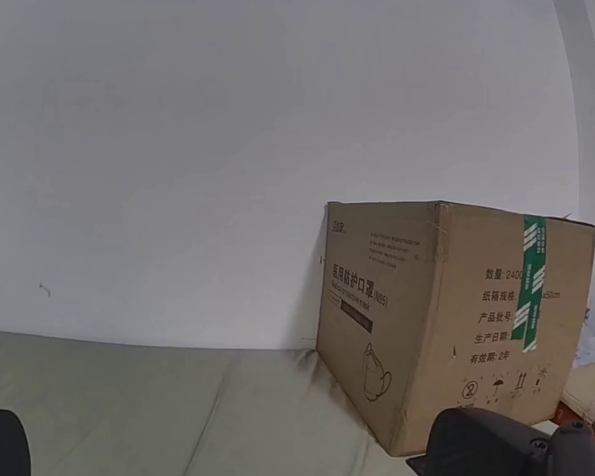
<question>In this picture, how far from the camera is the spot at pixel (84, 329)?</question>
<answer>~39.9 inches</answer>
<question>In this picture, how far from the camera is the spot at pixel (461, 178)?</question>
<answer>~51.9 inches</answer>
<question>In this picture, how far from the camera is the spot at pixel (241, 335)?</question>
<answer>~45.6 inches</answer>
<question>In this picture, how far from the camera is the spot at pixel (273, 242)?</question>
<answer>~45.8 inches</answer>
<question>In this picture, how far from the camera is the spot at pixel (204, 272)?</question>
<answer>~43.8 inches</answer>
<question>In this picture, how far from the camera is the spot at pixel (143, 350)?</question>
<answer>~40.2 inches</answer>
